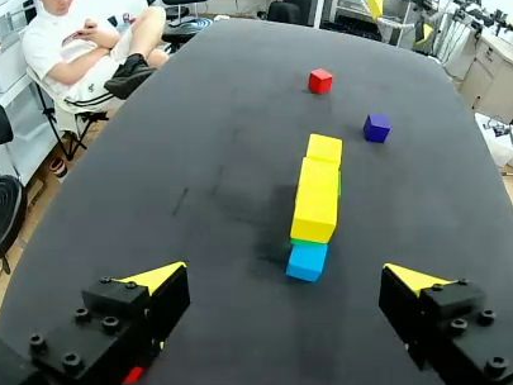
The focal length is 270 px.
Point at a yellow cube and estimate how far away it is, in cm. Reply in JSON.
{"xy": [323, 148], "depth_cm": 23.8}
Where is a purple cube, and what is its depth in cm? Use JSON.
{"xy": [376, 127], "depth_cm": 36.5}
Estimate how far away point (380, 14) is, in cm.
32.8
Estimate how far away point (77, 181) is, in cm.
28.3
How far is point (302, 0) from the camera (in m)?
2.049
